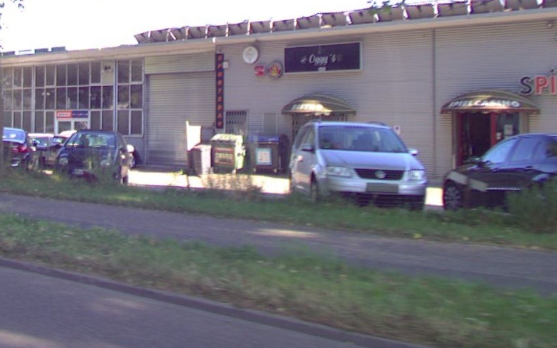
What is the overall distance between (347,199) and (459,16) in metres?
15.5

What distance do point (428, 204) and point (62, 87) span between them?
32339 mm

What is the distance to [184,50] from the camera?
94.3 feet

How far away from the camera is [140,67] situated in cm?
3030

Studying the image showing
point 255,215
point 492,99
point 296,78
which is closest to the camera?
point 255,215

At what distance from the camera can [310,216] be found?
10.2m

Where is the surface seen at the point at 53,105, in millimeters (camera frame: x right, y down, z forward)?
(-13181, -3838, 39340)

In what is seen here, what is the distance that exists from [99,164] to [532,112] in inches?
565

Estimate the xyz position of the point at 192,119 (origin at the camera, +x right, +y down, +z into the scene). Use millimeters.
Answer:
(-3606, -2186, 29469)

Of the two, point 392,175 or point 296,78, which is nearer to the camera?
point 392,175

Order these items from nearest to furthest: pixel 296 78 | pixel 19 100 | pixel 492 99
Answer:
1. pixel 492 99
2. pixel 296 78
3. pixel 19 100

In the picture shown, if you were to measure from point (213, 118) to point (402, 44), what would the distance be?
26.8ft

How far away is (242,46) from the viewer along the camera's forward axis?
27622 millimetres

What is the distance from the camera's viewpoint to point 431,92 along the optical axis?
2456cm

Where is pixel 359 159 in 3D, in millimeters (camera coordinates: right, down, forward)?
(1262, -255, 11994)

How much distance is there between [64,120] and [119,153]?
17.5 m

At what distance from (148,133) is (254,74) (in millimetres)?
6045

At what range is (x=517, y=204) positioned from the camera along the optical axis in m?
9.98

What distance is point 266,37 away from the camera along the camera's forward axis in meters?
26.7

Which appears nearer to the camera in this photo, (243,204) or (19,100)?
(243,204)

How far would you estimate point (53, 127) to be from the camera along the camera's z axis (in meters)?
33.1

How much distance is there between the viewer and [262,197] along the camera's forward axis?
12015 mm

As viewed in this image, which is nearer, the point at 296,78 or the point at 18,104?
the point at 296,78
